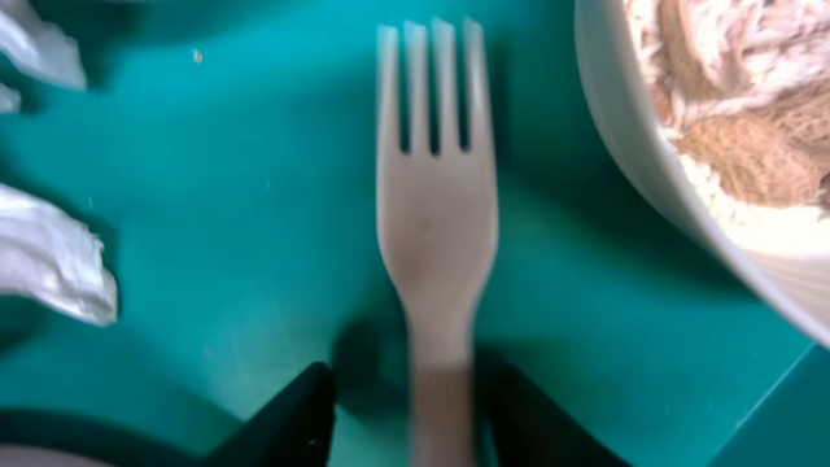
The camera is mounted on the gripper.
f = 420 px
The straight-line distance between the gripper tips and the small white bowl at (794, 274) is 0.078 m.
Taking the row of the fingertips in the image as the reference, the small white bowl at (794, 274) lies above it.
